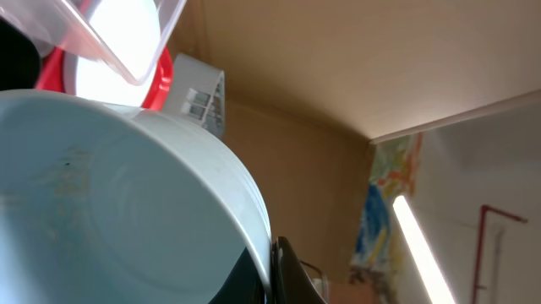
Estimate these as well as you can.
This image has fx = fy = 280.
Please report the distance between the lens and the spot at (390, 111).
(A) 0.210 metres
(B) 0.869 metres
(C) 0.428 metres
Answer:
(B) 0.869 metres
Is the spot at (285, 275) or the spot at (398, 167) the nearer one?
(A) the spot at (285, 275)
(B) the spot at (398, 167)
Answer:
(A) the spot at (285, 275)
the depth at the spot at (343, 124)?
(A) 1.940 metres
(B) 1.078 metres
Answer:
(B) 1.078 metres
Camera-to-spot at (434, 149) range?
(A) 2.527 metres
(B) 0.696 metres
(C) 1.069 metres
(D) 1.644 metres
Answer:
(A) 2.527 metres
